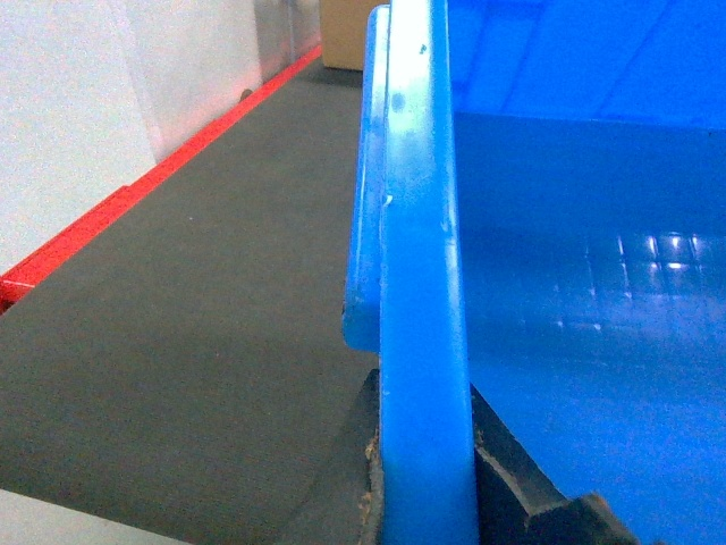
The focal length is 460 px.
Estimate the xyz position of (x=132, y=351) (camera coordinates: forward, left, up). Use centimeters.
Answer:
(43.3, 22.9, -6.6)

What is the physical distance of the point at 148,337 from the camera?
446mm

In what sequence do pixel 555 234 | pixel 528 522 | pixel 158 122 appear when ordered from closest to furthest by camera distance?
pixel 528 522
pixel 555 234
pixel 158 122

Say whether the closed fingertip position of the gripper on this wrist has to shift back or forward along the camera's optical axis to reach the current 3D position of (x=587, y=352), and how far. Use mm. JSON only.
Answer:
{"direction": "forward", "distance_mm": 151}

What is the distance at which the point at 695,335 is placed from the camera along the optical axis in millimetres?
262

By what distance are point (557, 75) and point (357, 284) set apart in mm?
244

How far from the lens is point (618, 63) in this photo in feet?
0.864

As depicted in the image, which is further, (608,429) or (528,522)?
(608,429)

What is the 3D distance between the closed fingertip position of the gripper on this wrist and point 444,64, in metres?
0.077

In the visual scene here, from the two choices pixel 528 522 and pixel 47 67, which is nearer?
pixel 528 522

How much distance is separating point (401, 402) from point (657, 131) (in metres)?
0.316

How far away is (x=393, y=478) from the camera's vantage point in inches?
2.64

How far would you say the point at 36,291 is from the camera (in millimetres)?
498

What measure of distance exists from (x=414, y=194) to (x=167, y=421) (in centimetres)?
36.0

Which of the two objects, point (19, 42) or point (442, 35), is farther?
point (19, 42)

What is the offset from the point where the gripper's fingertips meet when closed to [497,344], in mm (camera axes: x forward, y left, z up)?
(155, -60, -12)

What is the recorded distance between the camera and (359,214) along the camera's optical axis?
4.17 inches

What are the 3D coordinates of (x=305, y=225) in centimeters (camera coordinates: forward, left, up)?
(60.9, 9.0, 7.6)

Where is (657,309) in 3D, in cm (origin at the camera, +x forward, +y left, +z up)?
(26.5, -16.5, -1.6)

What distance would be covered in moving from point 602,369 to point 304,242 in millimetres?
403

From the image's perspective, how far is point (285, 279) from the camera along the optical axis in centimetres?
51.7

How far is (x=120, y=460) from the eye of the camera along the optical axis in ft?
1.147

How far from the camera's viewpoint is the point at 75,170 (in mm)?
599

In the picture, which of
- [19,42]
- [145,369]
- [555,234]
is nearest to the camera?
[555,234]

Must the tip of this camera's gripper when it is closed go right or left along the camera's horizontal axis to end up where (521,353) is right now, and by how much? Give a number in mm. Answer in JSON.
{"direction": "right", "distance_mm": 72}

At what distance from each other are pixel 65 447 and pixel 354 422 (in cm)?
38.2

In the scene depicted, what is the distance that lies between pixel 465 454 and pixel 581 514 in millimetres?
19
